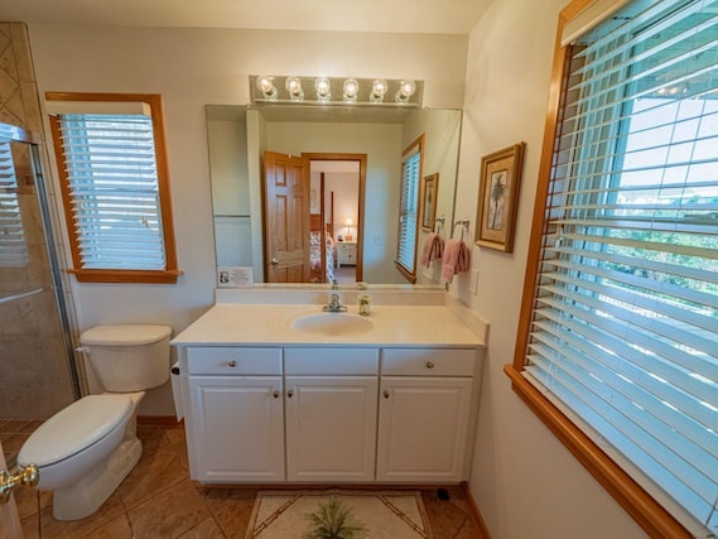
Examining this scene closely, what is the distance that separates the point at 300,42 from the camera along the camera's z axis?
1638mm

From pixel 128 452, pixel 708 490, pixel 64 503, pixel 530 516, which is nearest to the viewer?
pixel 708 490

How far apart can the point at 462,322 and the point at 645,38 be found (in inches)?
49.1

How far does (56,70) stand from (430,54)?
6.45ft

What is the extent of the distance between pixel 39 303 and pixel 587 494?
8.98ft

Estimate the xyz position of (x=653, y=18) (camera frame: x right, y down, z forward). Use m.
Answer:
(0.68, -0.59, 0.78)

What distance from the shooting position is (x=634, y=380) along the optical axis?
0.78 m

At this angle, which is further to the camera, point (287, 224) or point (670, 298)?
point (287, 224)

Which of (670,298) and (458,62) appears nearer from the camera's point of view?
(670,298)

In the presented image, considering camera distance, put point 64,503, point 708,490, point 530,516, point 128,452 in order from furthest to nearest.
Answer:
point 128,452 → point 64,503 → point 530,516 → point 708,490

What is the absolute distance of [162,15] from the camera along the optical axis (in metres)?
1.48

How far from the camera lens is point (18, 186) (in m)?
1.64

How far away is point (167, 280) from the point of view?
1.82m

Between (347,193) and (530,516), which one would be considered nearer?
(530,516)

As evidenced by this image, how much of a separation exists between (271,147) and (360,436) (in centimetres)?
161

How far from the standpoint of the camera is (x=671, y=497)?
0.69 metres

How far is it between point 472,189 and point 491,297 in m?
0.55

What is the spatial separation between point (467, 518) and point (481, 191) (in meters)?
1.57

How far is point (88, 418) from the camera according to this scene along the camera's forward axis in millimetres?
1428

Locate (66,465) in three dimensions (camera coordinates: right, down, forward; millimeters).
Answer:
(-1219, 813, 1247)

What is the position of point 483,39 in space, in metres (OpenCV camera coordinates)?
(0.58, -1.08, 1.53)

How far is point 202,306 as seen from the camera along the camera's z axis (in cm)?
188

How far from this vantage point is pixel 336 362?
1.43 meters
